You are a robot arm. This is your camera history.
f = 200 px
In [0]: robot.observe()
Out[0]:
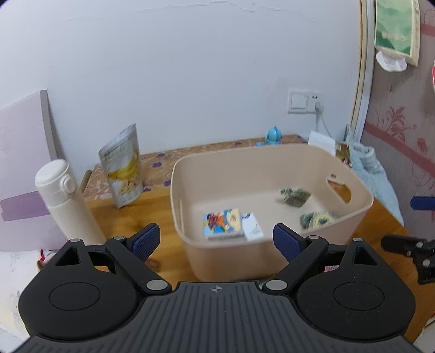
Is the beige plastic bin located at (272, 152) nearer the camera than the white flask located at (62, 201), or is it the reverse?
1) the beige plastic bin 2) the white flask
2

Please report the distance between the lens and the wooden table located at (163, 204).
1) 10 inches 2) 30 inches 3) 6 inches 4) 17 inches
4

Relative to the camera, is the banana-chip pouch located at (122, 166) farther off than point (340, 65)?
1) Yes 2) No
2

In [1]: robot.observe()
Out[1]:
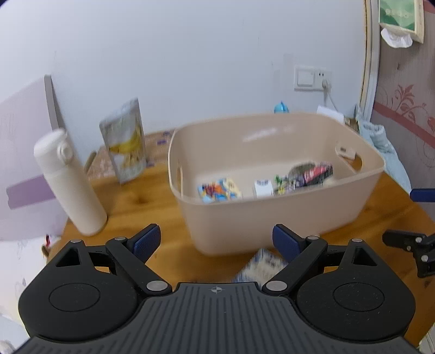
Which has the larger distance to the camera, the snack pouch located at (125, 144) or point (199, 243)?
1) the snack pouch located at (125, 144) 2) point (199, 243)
1

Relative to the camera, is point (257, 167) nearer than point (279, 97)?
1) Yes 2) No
1

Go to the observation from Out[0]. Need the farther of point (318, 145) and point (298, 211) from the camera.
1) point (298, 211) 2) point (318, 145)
2

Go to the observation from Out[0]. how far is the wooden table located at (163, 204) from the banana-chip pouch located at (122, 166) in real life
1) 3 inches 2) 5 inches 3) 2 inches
2

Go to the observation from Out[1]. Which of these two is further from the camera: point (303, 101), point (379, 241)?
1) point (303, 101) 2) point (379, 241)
1

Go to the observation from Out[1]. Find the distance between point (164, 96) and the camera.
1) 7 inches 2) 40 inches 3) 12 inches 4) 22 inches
4

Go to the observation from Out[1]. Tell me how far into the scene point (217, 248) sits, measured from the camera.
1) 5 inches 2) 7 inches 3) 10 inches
3

